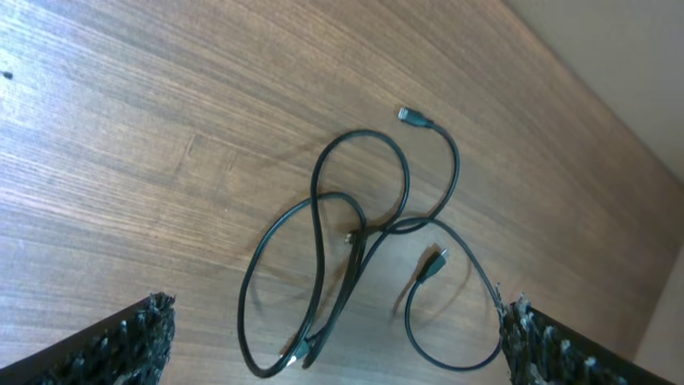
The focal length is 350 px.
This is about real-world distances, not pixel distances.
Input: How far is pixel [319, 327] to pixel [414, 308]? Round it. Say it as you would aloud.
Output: thirteen centimetres
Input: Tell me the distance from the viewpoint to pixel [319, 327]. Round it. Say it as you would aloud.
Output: thirty-eight centimetres
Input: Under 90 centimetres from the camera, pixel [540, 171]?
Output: yes
